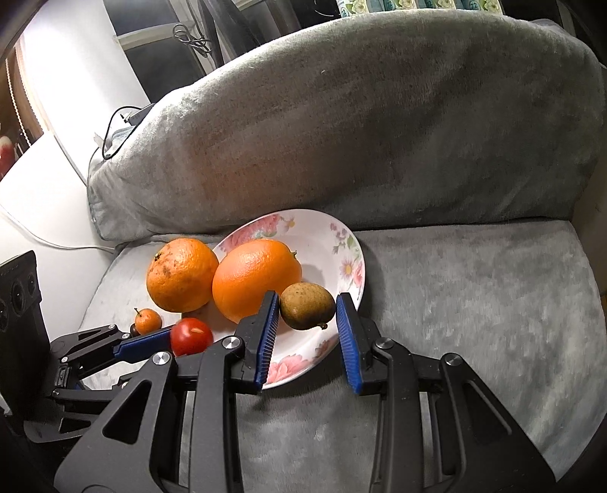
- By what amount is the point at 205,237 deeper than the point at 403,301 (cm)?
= 16.6
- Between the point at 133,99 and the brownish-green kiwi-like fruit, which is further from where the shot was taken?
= point at 133,99
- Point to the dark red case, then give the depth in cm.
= No dark red case in view.
